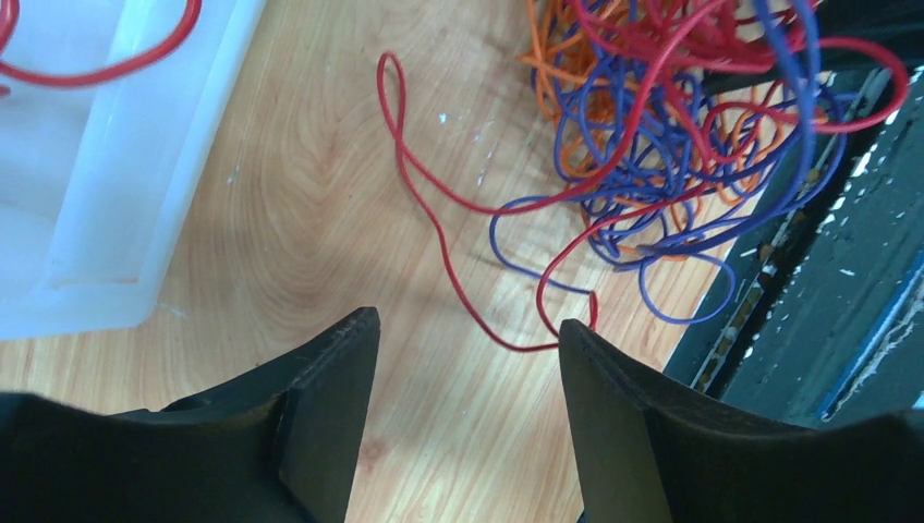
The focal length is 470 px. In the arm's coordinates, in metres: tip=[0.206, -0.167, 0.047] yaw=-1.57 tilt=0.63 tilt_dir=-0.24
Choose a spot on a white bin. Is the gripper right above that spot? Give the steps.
White bin: pixel (104, 146)
Spot straight below the gripper: (452, 286)
Error right in the picture ~ -0.090 m
Error up in the picture ~ 0.054 m
Picture right, in the arm's axes = (cos(yaw), sin(yaw)) = (cos(-1.57), sin(-1.57)) = (0.001, -1.000)
Picture up, in the arm's axes = (-sin(yaw), cos(yaw)) = (1.000, 0.001)
Move = error right * picture right + error up * picture up = -0.090 * (0.001, -1.000) + 0.054 * (1.000, 0.001) = (0.054, 0.090) m
Goal = tip + move = (0.206, -0.167) + (0.054, 0.090) = (0.260, -0.077) m
Distance to move = sqrt(0.054**2 + 0.090**2) = 0.105 m
Lined up (within 0.02 m)? 0.105 >= 0.02, so no
